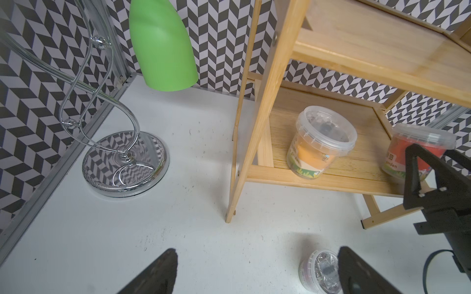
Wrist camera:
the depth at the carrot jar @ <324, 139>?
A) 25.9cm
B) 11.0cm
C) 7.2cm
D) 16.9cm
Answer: D
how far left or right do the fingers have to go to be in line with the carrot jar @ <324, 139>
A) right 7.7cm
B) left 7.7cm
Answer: A
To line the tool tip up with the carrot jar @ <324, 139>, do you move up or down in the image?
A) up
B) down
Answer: A
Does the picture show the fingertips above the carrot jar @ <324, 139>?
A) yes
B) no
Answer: B
